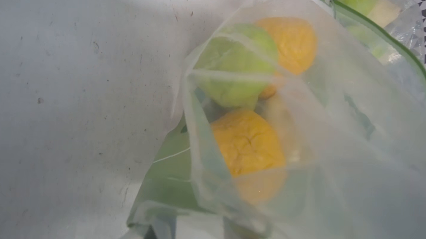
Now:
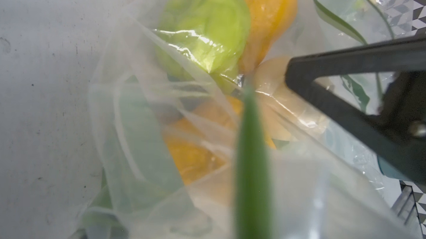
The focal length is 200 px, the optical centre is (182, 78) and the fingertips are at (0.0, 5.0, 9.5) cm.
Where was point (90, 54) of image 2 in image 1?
[149, 64]
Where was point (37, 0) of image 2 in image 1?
[121, 18]
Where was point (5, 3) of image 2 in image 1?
[100, 17]
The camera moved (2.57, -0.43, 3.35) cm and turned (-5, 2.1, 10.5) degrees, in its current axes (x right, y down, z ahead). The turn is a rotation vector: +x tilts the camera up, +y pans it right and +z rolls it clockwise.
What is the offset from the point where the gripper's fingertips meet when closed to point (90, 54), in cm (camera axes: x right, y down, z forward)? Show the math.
In image 1: (149, 64)
Lens distortion: small
Without the rotation = (149, 64) rotated by (5, -2.1, -10.5) degrees = (137, 53)
Shift in x = 137 - 90 = 47 px
Pixels from centre = 137 - 182 = -45 px
Depth = (focal length * move right - pixels from centre * move ahead) / shift = (200 * 2.57 - (-45) * 3.35) / 47 = (514 - (-150.75)) / 47 = 664.75 / 47 = 14.1 cm
Right of the camera = (x - centre x) * depth / focal length = (90 - 182) * 14.1 / 200 = -6.5 cm
Down from the camera = (y - centre y) * depth / focal length = (54 - 78) * 14.1 / 200 = -1.7 cm
From the fingertips = (right, down, depth) - fingertips = (-6.5, -1.7, 14.1) - (0.0, 5.0, 9.5) = (-6.5, -6.7, 4.6) cm
Between the fingers? no
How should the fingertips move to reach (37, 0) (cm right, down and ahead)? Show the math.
In image 1: (121, 18)
Lens distortion: small
Without the rotation = (121, 18) rotated by (5, -2.1, -10.5) degrees = (99, 11)
Shift in x = 99 - 37 = 62 px
Pixels from centre = 99 - 182 = -83 px
Depth = (focal length * move right - pixels from centre * move ahead) / shift = (200 * 2.57 - (-83) * 3.35) / 62 = (514 - (-278.05)) / 62 = 792.05 / 62 = 12.8 cm
Right of the camera ≈ -9.3 cm
Down from the camera ≈ -4.7 cm
From the fingertips = (right, down, depth) - fingertips = (-9.3, -4.7, 12.8) - (0.0, 5.0, 9.5) = (-9.3, -9.7, 3.3) cm
Between the fingers? no
